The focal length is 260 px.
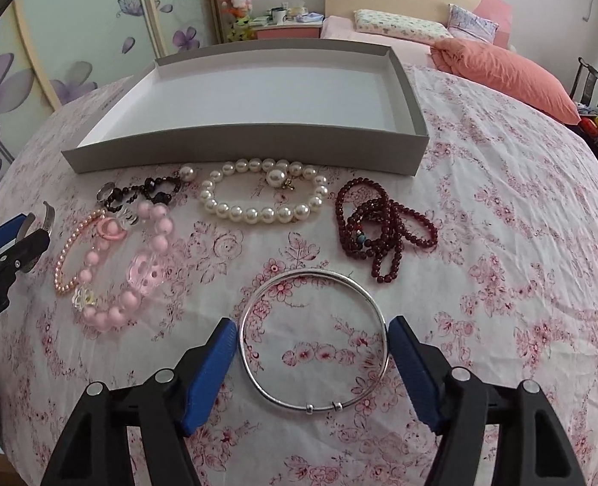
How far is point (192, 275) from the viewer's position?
0.449ft

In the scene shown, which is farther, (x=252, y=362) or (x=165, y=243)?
(x=165, y=243)

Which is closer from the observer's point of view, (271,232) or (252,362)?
(252,362)

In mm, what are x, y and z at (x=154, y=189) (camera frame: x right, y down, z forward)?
(-106, -40, 170)

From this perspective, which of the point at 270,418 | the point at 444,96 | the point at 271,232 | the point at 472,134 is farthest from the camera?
the point at 444,96

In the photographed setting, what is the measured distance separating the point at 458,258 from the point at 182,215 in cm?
17.2

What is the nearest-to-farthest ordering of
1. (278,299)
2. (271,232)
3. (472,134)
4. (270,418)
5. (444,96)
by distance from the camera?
(270,418), (278,299), (271,232), (472,134), (444,96)

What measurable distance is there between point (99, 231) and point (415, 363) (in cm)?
19.3

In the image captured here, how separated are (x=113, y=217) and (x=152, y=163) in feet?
0.182

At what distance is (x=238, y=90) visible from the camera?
0.240 metres

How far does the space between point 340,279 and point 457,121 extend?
0.211 metres

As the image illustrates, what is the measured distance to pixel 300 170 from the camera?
0.166 metres

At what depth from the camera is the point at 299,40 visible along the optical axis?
0.254 meters

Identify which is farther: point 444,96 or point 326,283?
point 444,96

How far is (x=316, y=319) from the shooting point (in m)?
0.122

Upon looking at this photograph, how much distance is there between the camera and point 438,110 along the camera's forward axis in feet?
0.715

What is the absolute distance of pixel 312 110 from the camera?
210 mm

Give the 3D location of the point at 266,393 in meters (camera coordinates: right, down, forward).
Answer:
(-0.016, 0.067, 0.104)

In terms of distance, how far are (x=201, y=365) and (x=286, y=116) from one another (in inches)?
7.84

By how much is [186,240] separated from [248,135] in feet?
0.246

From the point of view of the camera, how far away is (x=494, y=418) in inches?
2.01

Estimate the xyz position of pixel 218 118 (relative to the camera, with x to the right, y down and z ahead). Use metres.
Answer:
(-0.074, -0.113, 0.213)

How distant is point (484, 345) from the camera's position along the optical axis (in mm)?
106
